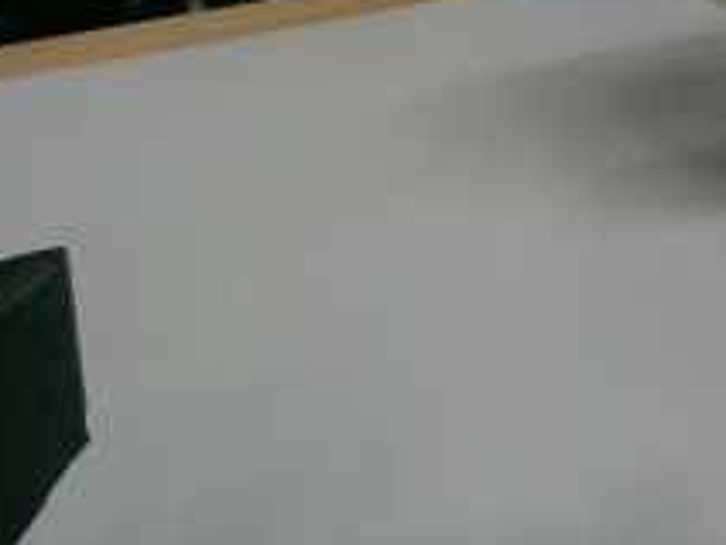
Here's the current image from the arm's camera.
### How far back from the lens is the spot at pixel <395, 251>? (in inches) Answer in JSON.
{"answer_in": 10.4}

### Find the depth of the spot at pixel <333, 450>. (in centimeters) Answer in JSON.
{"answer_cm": 20.3}

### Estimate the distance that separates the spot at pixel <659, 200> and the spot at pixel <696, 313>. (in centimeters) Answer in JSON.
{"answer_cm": 6.2}

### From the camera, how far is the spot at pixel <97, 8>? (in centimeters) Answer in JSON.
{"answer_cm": 165.8}

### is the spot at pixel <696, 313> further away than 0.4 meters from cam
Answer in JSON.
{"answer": false}

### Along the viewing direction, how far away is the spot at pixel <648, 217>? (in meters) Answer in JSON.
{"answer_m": 0.277}

